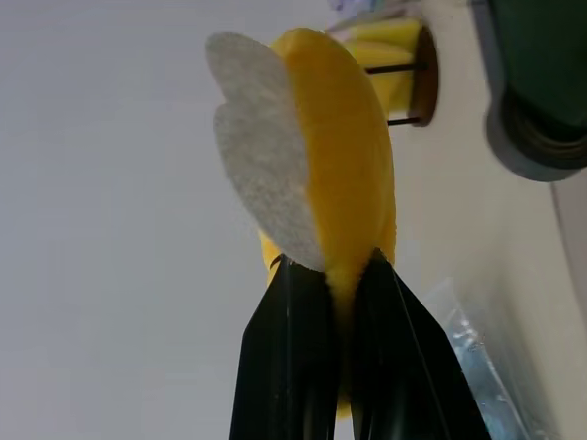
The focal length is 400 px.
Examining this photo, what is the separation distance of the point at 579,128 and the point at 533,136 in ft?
0.039

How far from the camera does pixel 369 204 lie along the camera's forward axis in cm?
7.2

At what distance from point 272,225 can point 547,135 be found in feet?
0.330

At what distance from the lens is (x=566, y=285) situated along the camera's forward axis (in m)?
0.229

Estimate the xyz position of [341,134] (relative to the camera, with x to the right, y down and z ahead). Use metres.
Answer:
(0.009, -0.015, 0.071)

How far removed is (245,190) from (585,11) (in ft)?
0.359

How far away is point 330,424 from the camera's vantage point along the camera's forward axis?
6.4 cm

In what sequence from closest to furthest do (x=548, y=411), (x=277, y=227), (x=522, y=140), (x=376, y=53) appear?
(x=277, y=227) < (x=522, y=140) < (x=548, y=411) < (x=376, y=53)

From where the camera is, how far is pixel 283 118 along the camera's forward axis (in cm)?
6.8

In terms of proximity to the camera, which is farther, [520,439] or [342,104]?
[520,439]

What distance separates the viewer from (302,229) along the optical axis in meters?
0.066

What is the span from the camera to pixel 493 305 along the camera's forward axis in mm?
308

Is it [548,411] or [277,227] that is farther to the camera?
[548,411]

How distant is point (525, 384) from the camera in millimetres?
268

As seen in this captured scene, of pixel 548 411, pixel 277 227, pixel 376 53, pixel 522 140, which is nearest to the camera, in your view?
pixel 277 227

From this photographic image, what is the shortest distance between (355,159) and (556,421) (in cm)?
26.7

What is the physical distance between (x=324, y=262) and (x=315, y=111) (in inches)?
1.06

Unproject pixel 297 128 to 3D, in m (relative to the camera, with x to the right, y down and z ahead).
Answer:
(0.001, -0.016, 0.068)

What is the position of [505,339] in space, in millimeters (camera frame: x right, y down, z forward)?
(158, 90, 292)

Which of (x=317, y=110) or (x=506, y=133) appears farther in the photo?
(x=506, y=133)

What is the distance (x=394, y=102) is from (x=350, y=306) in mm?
345

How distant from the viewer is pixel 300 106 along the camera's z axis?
0.232 ft

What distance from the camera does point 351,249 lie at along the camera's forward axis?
68 mm
